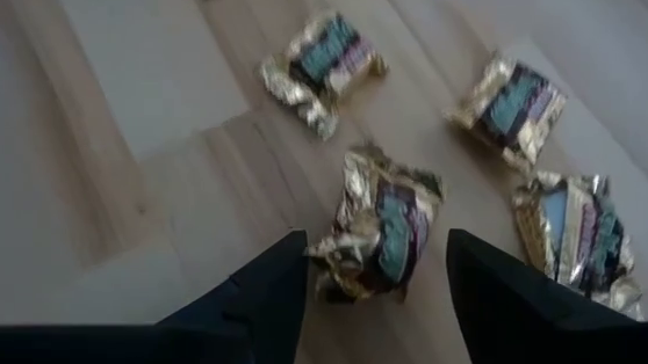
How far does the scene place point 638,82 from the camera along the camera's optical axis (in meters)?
0.15

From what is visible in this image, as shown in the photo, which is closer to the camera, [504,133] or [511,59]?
[504,133]

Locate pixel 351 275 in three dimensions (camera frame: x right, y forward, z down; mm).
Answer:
(7, 95, 23)

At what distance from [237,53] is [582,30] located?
0.484 ft

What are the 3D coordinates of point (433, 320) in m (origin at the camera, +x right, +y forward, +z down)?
(0.034, 0.115, 0.042)

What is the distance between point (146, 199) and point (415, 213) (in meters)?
0.08

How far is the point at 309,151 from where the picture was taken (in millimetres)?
129

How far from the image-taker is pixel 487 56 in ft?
0.49

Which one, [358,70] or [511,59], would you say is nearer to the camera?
[358,70]

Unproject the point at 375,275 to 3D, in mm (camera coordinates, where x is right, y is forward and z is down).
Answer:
(13, 95, 23)

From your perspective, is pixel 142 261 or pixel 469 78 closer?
pixel 142 261

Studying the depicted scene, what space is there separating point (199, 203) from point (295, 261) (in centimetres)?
4.8

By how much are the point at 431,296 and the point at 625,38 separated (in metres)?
0.15

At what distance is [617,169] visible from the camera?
5.48 inches

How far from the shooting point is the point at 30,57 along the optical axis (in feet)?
0.42

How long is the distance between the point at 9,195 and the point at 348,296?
0.10m

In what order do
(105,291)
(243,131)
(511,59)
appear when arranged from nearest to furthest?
(105,291) → (243,131) → (511,59)

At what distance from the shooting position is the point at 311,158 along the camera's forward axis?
12.8 cm

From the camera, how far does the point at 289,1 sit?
0.15 m

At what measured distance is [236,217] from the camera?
11.9 cm

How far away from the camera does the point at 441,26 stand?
0.502 feet

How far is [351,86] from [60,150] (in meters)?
0.10

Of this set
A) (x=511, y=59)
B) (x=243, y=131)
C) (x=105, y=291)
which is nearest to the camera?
(x=105, y=291)
